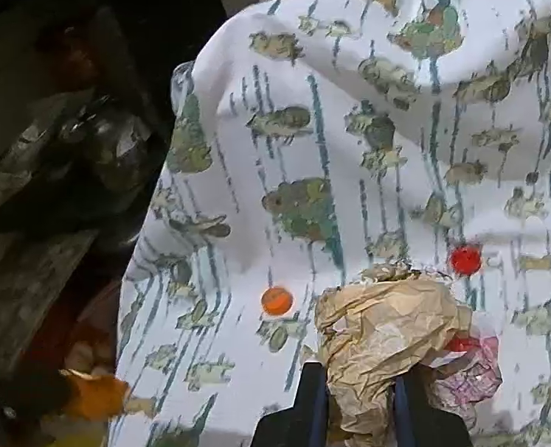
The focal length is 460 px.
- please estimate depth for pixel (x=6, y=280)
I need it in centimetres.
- Looks like 73.5 centimetres.
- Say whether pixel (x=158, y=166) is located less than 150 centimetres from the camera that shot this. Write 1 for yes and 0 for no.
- 1
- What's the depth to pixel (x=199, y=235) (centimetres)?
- The depth is 44.2 centimetres.
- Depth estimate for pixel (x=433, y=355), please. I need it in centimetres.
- About 12.2 centimetres from the camera.
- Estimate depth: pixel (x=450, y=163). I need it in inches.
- The depth is 15.2 inches.
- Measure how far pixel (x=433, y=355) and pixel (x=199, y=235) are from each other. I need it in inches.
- The distance is about 13.5 inches.
